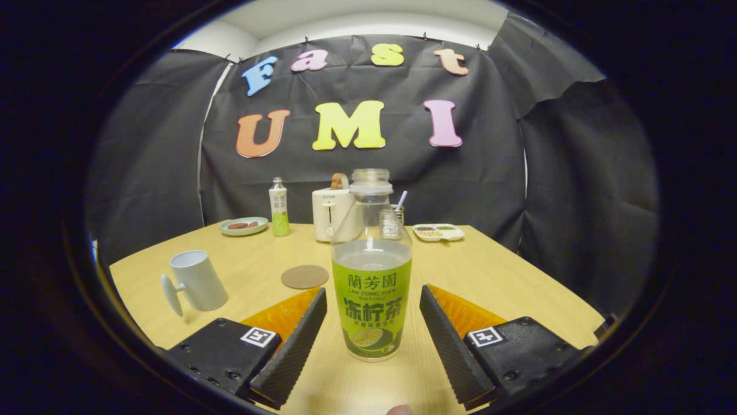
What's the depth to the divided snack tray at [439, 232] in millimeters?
528 mm
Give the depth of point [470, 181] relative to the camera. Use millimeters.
733 mm
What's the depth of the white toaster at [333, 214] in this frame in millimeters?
525 mm
